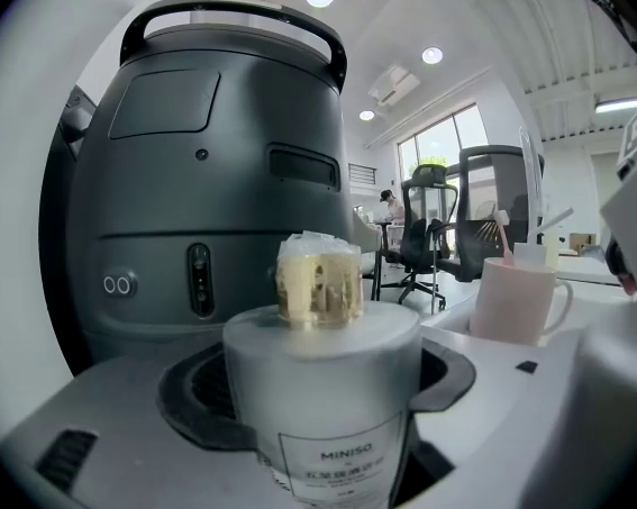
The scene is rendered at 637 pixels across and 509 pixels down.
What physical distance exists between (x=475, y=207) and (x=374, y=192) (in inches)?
249.71

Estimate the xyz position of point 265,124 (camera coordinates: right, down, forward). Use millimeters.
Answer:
(-75, -179, 193)

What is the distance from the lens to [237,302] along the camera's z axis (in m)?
0.20

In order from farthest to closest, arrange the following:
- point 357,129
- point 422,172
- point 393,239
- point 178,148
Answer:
1. point 357,129
2. point 393,239
3. point 422,172
4. point 178,148

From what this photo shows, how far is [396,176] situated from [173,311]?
6710 millimetres

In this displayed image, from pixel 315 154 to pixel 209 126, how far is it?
0.15 meters

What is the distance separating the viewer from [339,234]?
0.896 feet

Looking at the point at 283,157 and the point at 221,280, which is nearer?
the point at 221,280

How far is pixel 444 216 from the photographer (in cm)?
113.9

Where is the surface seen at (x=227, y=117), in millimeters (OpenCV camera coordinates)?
(-121, -177, 168)

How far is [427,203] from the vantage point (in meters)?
1.11

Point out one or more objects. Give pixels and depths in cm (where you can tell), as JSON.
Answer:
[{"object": "cream-gold cap", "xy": [317, 281]}, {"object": "large dark machine", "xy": [215, 169], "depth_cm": 17.3}]

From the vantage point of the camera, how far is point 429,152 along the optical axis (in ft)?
13.95

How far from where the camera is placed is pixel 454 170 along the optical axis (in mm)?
3682

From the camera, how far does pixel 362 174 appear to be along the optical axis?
5989 millimetres

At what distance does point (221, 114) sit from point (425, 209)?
1.36m

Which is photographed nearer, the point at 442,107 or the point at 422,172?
the point at 422,172

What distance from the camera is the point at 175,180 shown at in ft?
0.51
